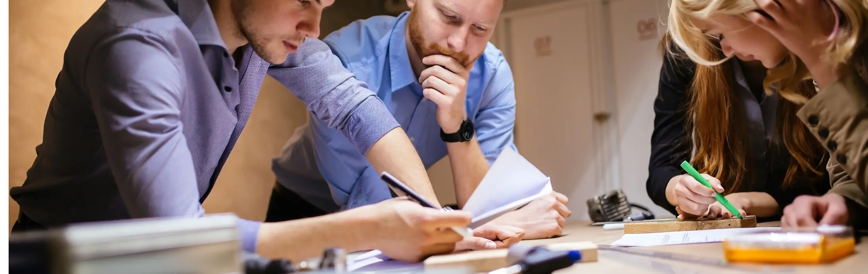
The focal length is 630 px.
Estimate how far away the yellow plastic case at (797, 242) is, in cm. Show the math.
Opposite edges: (723, 252), (855, 241)
Actual size ≈ 12.8 cm
Apparent size = sqrt((855 - 723)^2 + (252 - 241)^2) = 132 px
Depth = focal length * actual size / apparent size = 630 * 12.8 / 132 = 61.1 cm
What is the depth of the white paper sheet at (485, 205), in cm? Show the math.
Opposite edges: (349, 261), (553, 191)
Actual size ≈ 35.2 cm
Apparent size = sqrt((553 - 349)^2 + (261 - 191)^2) = 216 px
Depth = focal length * actual size / apparent size = 630 * 35.2 / 216 = 102.7 cm
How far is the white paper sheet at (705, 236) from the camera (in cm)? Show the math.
Opposite edges: (619, 239), (780, 229)
Actual size ≈ 22.2 cm
Apparent size = sqrt((780 - 619)^2 + (239 - 229)^2) = 161 px
Depth = focal length * actual size / apparent size = 630 * 22.2 / 161 = 86.9 cm
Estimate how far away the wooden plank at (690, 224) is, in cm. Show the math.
Opposite edges: (623, 229), (756, 221)
Actual size ≈ 21.5 cm
Apparent size = sqrt((756 - 623)^2 + (229 - 221)^2) = 133 px
Depth = focal length * actual size / apparent size = 630 * 21.5 / 133 = 101.8 cm
